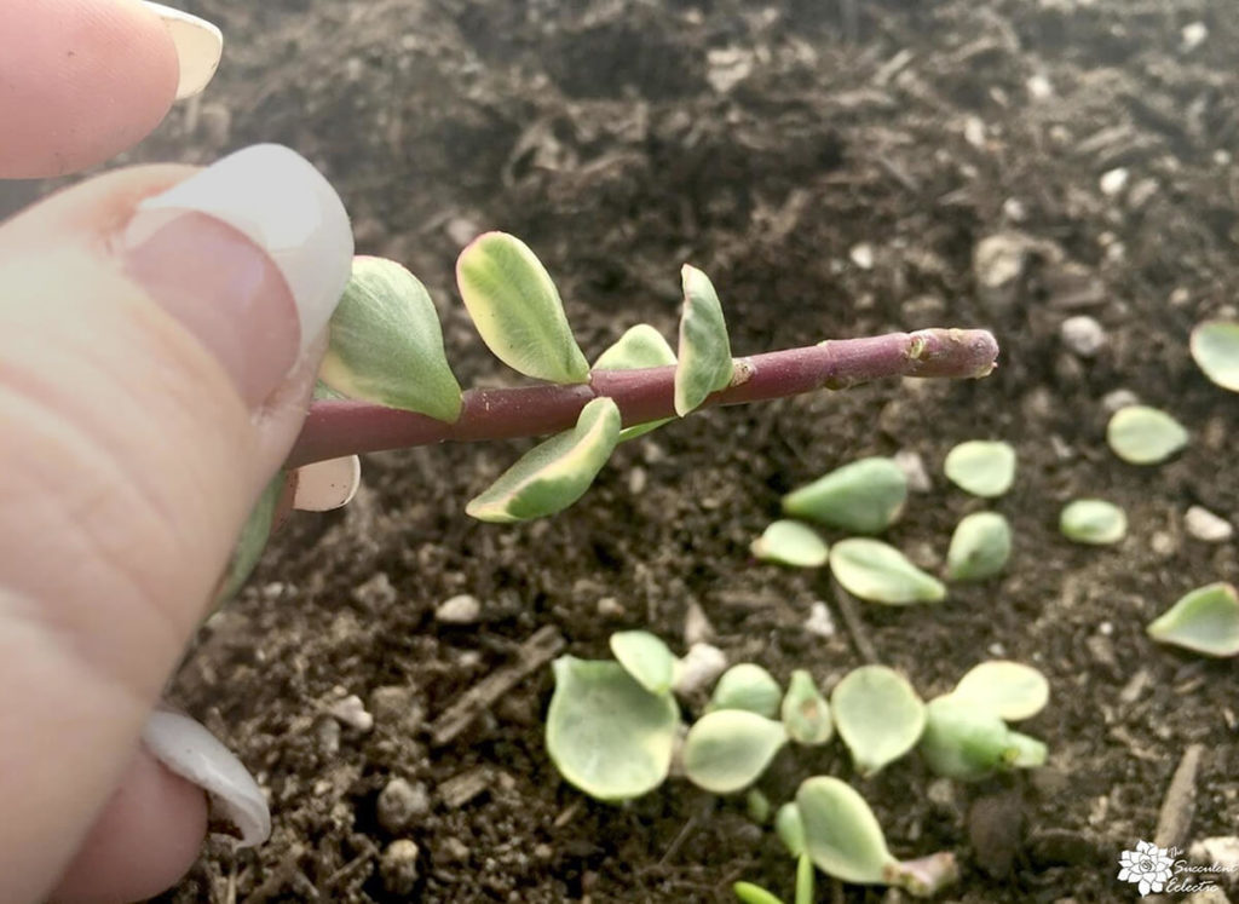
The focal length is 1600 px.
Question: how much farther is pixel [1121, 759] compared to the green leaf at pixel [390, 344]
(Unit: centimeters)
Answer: About 4.6 cm

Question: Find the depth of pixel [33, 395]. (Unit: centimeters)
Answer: About 9.1 cm

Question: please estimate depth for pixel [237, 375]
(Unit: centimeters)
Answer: About 9.9 cm

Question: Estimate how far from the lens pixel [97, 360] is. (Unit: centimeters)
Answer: About 9.3 cm

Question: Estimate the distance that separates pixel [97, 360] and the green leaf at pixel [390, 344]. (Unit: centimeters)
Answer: About 2.0 cm

